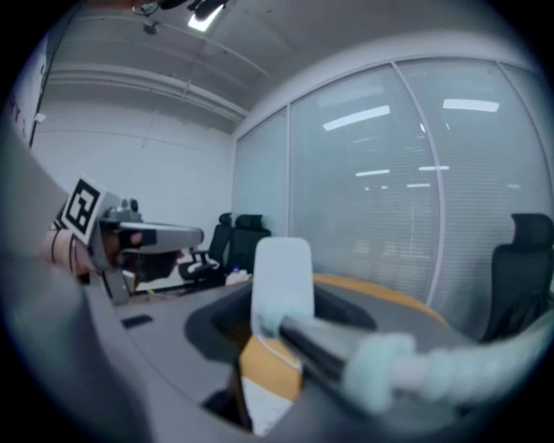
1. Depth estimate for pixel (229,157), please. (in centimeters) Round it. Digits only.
197
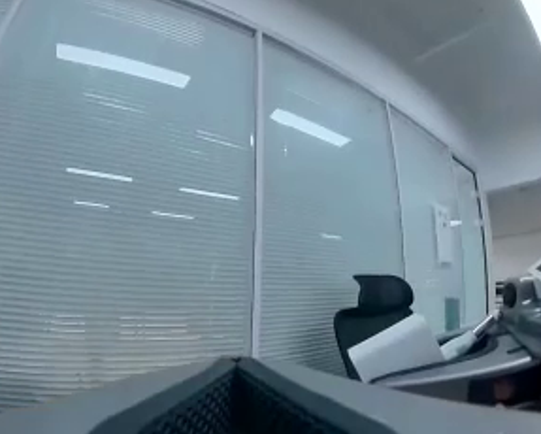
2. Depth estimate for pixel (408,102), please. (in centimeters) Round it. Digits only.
218
